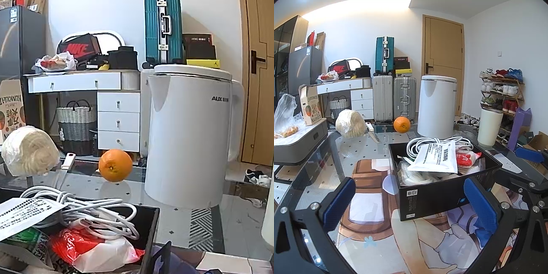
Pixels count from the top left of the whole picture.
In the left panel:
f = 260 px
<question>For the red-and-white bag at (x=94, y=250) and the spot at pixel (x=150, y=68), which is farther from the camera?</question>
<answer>the spot at pixel (x=150, y=68)</answer>
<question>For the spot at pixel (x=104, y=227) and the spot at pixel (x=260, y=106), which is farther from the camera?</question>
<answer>the spot at pixel (x=260, y=106)</answer>
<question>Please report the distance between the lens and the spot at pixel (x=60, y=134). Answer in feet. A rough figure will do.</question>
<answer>8 feet</answer>
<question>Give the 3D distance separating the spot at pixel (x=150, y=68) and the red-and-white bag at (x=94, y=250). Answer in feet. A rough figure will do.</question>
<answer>6 feet</answer>
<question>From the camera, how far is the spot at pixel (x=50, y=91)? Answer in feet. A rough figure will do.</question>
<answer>7 feet</answer>
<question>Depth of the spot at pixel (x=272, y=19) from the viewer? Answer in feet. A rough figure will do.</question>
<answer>7 feet</answer>
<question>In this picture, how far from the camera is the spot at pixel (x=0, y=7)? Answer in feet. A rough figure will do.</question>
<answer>7 feet</answer>
